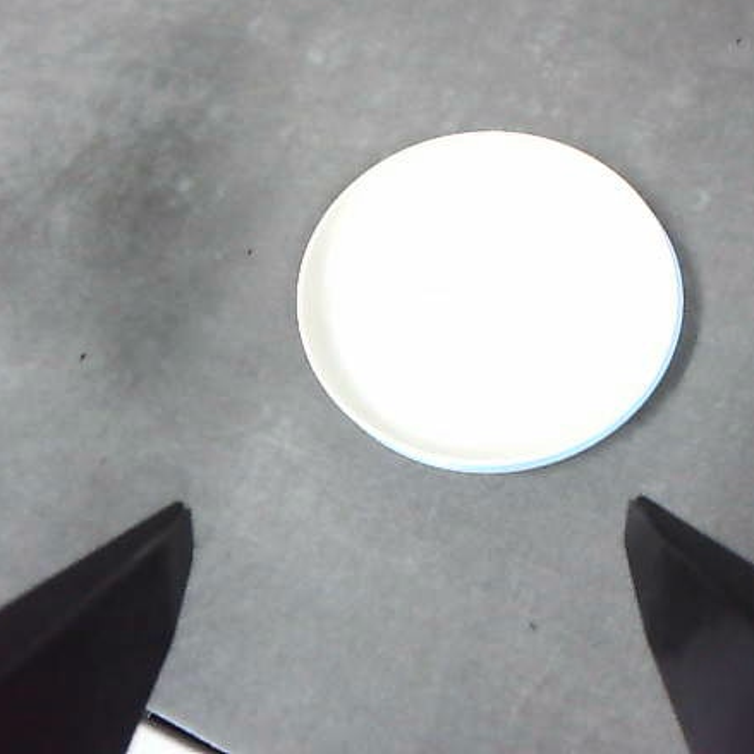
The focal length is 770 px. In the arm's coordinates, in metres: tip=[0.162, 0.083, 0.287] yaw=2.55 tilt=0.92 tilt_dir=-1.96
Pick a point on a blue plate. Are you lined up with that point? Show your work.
Blue plate: pixel (672, 342)
Going straight down, the gripper lands at: (555, 699)
Gap right in the image ≈ 0.074 m
Gap up in the image ≈ 0.162 m
Image right, in the arm's axes = (cos(yaw), sin(yaw)) = (cos(2.55), sin(2.55)) = (-0.830, 0.558)
Image up, in the arm's axes = (-sin(yaw), cos(yaw)) = (-0.558, -0.830)
Move = gap right * image right + gap up * image up = 0.074 * (-0.830, 0.558) + 0.162 * (-0.558, -0.830) = (-0.152, -0.093) m
Target = tip + move = (0.162, 0.083) + (-0.152, -0.093) = (0.010, -0.010) m
Length of the move = sqrt((-0.152)^2 + (-0.093)^2) = 0.178 m
Lined up (within 0.02 m)? 0.178 >= 0.02, so no
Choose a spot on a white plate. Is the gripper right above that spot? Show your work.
White plate: pixel (490, 299)
Going straight down, the gripper lands at: (555, 699)
Gap right in the image ≈ -0.018 m
Gap up in the image ≈ 0.207 m
Image right, in the arm's axes = (cos(yaw), sin(yaw)) = (cos(2.55), sin(2.55)) = (-0.830, 0.558)
Image up, in the arm's axes = (-sin(yaw), cos(yaw)) = (-0.558, -0.830)
Move = gap right * image right + gap up * image up = -0.018 * (-0.830, 0.558) + 0.207 * (-0.558, -0.830) = (-0.101, -0.182) m
Target = tip + move = (0.162, 0.083) + (-0.101, -0.182) = (0.061, -0.099) m
Length of the move = sqrt((-0.101)^2 + (-0.182)^2) = 0.208 m
Lined up (within 0.02 m)? 0.208 >= 0.02, so no
